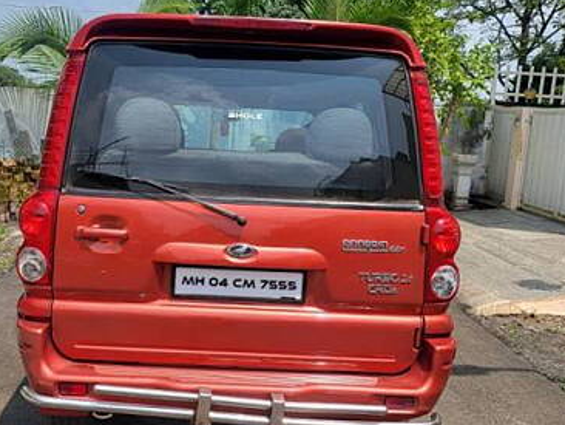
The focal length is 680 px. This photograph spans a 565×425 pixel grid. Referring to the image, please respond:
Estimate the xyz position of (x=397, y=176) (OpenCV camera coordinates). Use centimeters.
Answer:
(46, -14, 284)

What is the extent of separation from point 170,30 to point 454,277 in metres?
1.52

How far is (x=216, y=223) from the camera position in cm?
267

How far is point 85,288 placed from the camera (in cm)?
265

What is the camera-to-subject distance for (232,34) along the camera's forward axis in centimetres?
280

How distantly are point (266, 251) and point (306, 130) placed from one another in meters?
0.57

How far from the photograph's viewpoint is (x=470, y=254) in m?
8.96

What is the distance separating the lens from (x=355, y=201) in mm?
2781

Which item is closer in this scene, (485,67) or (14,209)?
(14,209)

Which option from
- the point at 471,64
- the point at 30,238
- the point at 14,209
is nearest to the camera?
the point at 30,238

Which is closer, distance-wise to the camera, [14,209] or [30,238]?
[30,238]

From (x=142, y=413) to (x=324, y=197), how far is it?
111 cm

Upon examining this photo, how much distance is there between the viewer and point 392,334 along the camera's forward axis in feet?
9.18

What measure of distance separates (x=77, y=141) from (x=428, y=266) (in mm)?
1491

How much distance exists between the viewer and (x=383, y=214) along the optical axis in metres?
2.76

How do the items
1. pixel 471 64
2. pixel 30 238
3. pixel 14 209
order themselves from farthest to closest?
1. pixel 471 64
2. pixel 14 209
3. pixel 30 238

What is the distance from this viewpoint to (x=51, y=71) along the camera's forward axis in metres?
11.0

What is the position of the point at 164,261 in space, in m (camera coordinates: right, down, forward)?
(-0.46, 0.19, 2.65)

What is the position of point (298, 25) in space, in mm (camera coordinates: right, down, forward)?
(62, -756, 2791)

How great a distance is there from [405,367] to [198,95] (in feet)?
4.64

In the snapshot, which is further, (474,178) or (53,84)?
(474,178)

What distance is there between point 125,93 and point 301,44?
2.48ft

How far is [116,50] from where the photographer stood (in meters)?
2.77
